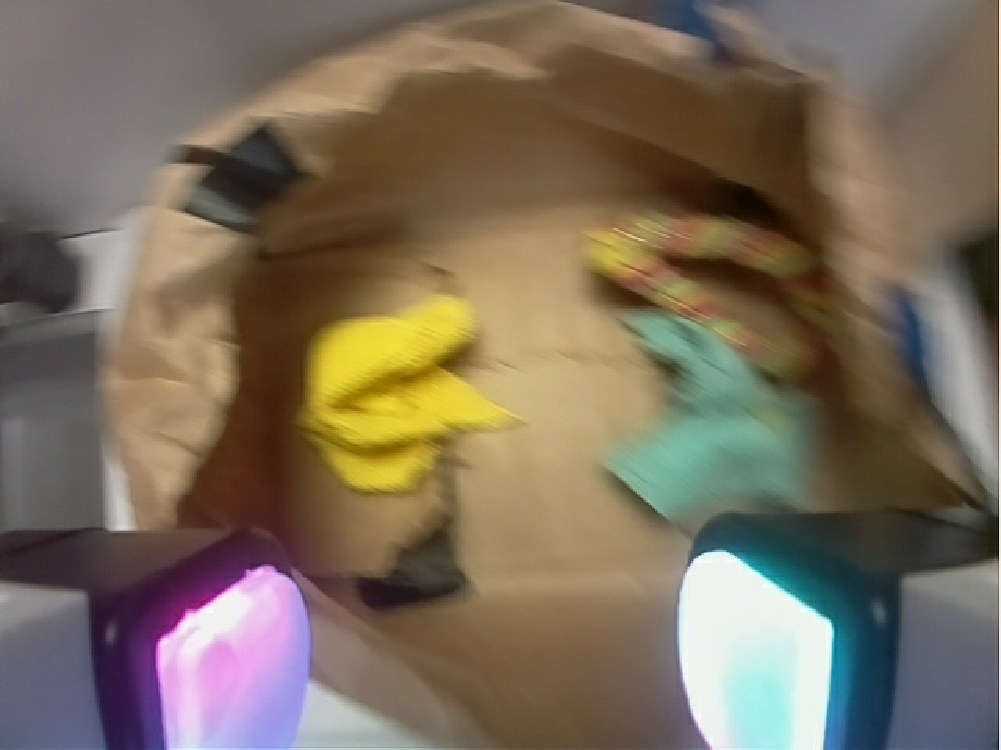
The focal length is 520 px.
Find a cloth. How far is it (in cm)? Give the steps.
Position in the image: (380, 410)
Edges: (366, 317), (428, 469)
Apparent size = sqrt((428 - 366)^2 + (469 - 317)^2) = 164 px
Physical size ≈ 7.0 cm
Distance from the camera = focal length * physical size / apparent size = 520 * 7.0 / 164 = 22.2 cm
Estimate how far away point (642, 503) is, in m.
0.22
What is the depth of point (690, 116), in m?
0.18
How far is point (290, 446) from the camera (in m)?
0.23
